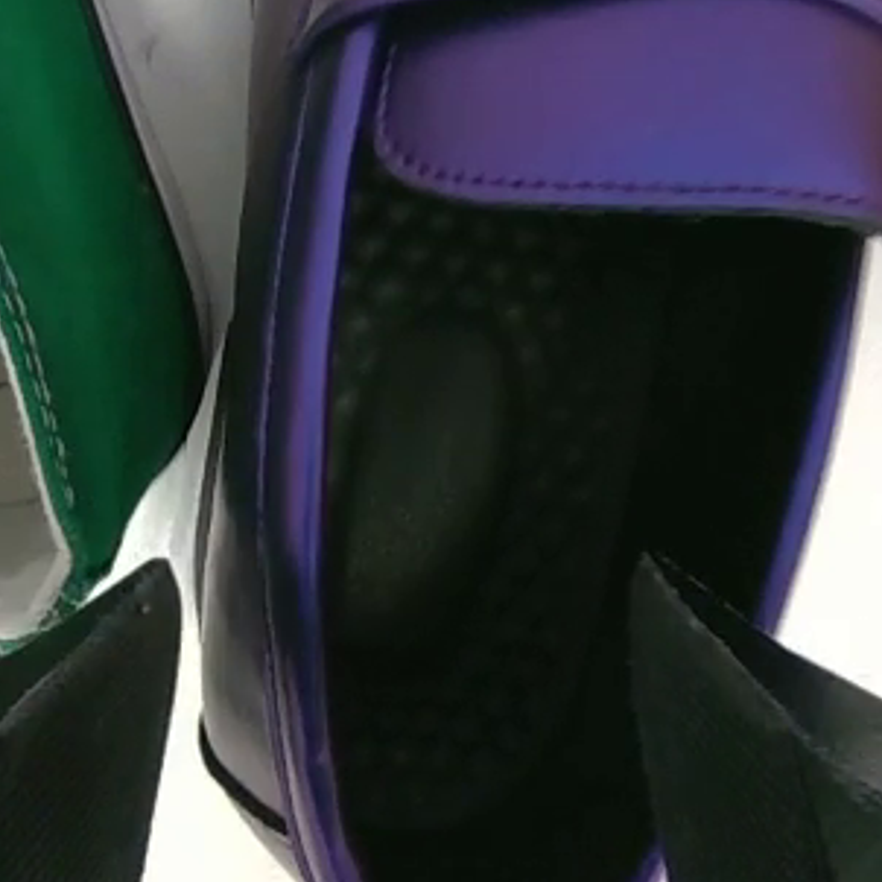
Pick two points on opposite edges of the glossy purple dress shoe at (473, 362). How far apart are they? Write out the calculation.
Real span ~ 8.5 cm
Edge pixels: (228, 343), (840, 392)
Span in pixels = sqrt((840 - 228)**2 + (392 - 343)**2) = 614 px
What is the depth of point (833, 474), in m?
0.250
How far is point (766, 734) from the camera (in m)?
0.088
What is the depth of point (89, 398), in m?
0.158
